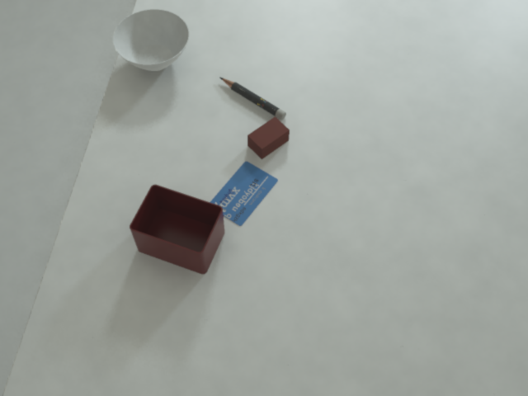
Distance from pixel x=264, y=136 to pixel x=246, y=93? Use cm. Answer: About 9 centimetres.
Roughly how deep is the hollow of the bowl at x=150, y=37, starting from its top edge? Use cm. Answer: About 4 centimetres.
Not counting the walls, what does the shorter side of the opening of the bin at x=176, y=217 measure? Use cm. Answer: About 6 centimetres.
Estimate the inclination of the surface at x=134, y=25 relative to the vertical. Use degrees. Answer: About 31°.
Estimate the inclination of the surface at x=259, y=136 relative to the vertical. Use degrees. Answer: About 90°.
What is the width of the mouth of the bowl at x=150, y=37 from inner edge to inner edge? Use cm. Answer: About 11 centimetres.
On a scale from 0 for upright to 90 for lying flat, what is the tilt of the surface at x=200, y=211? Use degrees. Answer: About 0°.
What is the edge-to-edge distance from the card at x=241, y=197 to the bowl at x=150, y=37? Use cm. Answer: About 18 centimetres.
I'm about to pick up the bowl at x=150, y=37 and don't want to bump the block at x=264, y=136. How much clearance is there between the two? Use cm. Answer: About 16 centimetres.
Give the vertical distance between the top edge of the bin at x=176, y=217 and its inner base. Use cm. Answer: About 6 centimetres.
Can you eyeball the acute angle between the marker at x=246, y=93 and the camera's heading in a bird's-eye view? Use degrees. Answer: About 53°.
